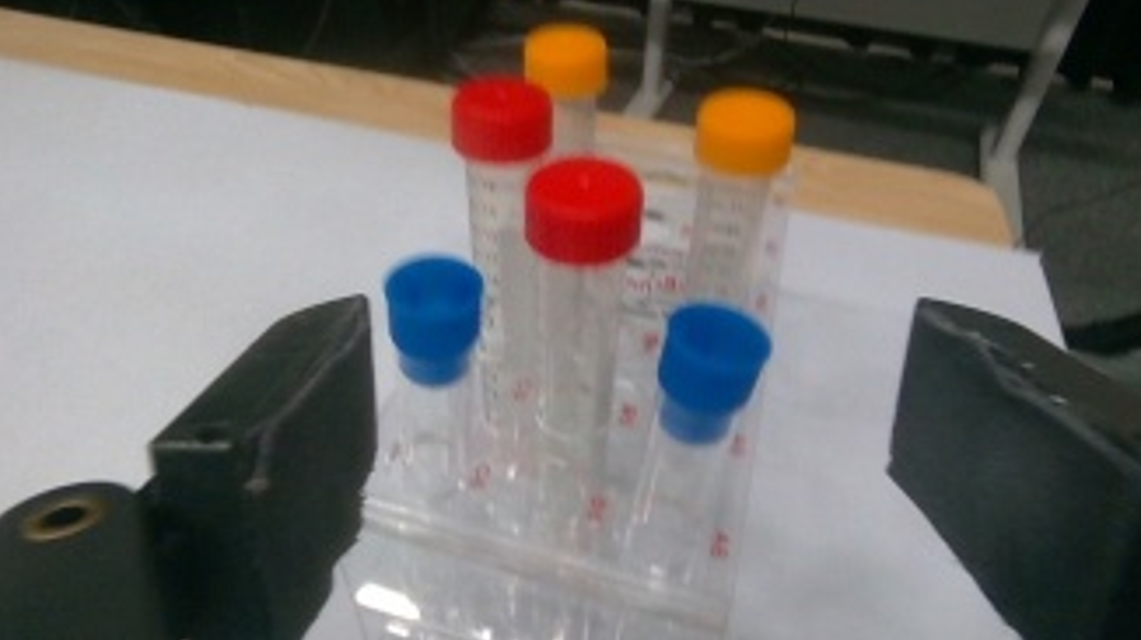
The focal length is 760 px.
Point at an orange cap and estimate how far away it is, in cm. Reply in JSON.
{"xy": [747, 120], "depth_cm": 16.2}
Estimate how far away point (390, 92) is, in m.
0.479
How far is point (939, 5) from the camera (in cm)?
146.3
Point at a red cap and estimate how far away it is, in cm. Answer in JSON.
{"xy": [582, 197], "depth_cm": 12.8}
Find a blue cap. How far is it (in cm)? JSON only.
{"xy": [432, 285], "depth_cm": 12.7}
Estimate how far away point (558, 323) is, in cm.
14.6
